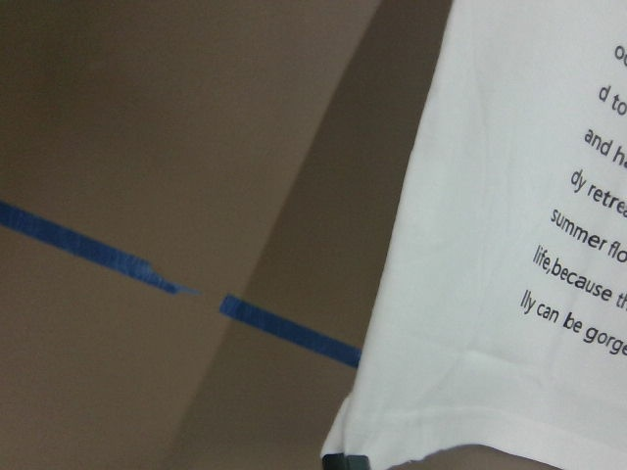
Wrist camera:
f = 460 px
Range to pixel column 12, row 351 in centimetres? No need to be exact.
Somewhere near 20 cm.

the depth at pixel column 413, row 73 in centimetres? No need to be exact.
It's about 22 cm away.

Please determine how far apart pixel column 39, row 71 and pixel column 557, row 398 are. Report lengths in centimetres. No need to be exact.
It comes to 30 cm.

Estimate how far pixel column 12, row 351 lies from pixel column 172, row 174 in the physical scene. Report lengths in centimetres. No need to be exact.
The distance is about 11 cm.

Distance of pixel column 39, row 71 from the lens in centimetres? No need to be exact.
Approximately 19 cm.

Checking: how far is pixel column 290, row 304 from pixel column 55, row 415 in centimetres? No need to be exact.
Around 12 cm, point to point.

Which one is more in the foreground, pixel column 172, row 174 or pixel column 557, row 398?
I'd say pixel column 172, row 174.

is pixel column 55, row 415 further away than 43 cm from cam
no

